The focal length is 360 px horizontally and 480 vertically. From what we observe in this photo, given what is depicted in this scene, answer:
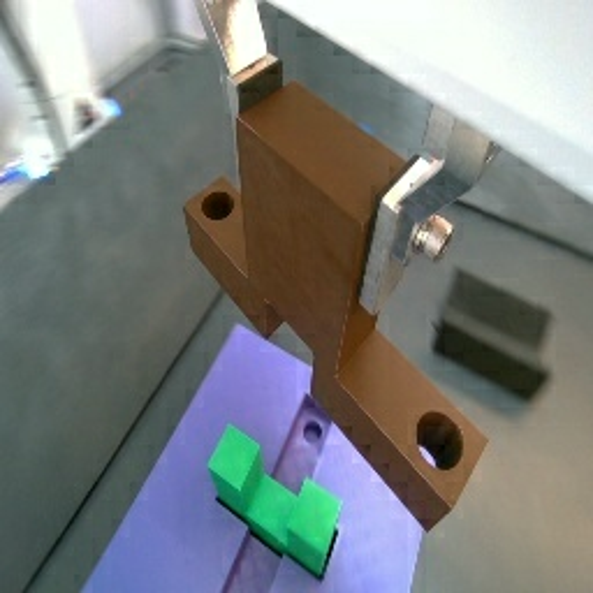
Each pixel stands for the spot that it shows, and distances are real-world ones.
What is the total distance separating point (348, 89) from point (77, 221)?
1.556 feet

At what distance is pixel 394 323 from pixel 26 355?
0.41 m

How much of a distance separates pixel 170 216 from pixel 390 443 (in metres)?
0.37

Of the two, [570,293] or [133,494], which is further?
[570,293]

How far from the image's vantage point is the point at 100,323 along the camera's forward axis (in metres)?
0.39

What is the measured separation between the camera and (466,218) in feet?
1.88

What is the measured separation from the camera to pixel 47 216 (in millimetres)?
365

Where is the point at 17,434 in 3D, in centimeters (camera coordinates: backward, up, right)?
(-33.4, -9.4, -25.3)

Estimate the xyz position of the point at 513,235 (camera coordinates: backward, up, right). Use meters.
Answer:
(-0.555, 0.074, 0.345)

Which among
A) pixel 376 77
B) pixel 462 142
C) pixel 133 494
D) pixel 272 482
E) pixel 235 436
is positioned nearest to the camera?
pixel 462 142

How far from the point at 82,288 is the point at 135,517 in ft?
0.61

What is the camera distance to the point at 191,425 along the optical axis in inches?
13.94

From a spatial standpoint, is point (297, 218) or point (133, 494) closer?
point (297, 218)

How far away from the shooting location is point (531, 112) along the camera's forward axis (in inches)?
2.38

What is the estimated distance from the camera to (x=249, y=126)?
0.14m

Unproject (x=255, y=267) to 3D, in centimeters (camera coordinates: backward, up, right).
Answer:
(-18.9, 1.2, -1.7)

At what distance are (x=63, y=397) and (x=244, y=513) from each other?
0.681ft

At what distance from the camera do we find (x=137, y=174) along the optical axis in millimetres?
433

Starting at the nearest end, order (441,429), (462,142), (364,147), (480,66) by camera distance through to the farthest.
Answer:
(480,66)
(462,142)
(364,147)
(441,429)

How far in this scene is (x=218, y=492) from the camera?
311 mm

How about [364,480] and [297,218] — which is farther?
[364,480]

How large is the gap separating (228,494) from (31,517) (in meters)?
0.20

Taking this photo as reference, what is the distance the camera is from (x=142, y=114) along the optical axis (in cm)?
44.1
